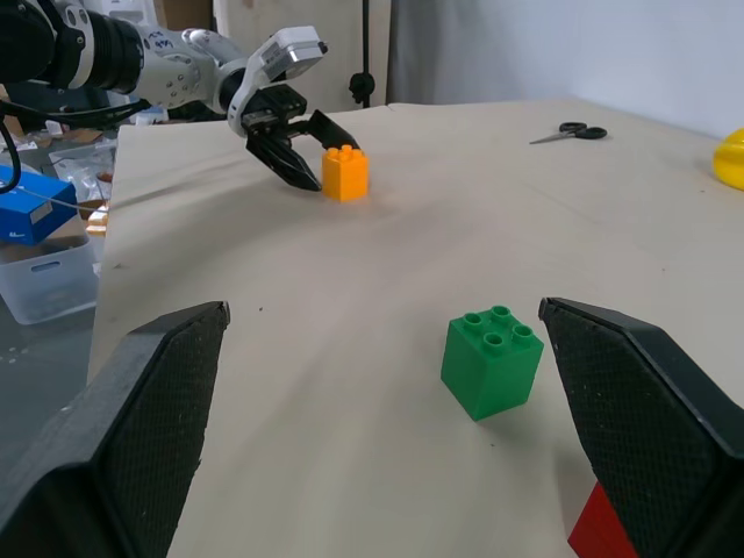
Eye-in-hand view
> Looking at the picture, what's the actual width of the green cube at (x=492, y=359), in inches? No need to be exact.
My estimate is 2 inches.
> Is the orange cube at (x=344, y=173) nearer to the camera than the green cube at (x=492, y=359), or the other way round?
The green cube.
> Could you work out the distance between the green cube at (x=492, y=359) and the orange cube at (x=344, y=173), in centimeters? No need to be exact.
About 26 centimeters apart.
